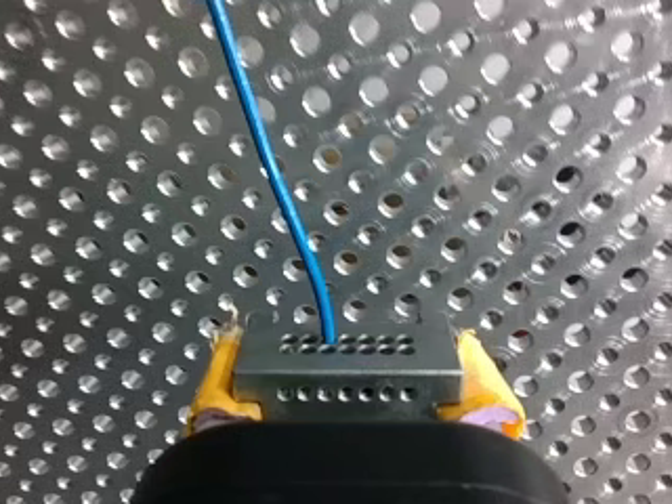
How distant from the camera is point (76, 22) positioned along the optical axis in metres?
0.221

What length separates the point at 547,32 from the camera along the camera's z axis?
0.202 meters

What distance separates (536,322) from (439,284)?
0.039m

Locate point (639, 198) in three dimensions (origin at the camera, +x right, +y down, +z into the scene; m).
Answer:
(0.103, -0.018, 0.216)

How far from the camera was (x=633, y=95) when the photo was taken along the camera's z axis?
0.205 m

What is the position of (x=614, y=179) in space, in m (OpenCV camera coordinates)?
(0.094, -0.024, 0.215)

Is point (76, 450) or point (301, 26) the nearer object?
point (301, 26)

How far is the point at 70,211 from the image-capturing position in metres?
0.245

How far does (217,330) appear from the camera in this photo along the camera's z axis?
255 mm

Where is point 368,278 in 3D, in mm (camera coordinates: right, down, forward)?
(12, 10, 238)

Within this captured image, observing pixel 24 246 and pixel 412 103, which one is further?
pixel 24 246

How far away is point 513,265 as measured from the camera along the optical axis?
0.229m

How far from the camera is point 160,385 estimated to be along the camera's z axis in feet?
0.877

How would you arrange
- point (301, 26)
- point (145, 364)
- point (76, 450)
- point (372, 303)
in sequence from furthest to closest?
1. point (76, 450)
2. point (145, 364)
3. point (372, 303)
4. point (301, 26)

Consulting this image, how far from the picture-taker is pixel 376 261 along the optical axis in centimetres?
23.5

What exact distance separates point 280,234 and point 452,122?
74 mm

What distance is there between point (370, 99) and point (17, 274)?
6.25 inches

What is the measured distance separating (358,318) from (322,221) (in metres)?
0.041

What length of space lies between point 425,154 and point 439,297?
0.054 metres

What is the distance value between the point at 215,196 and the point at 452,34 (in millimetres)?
100

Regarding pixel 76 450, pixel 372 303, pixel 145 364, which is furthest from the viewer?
pixel 76 450

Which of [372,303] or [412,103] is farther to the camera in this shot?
[372,303]

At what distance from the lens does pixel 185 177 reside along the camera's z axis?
0.234 metres
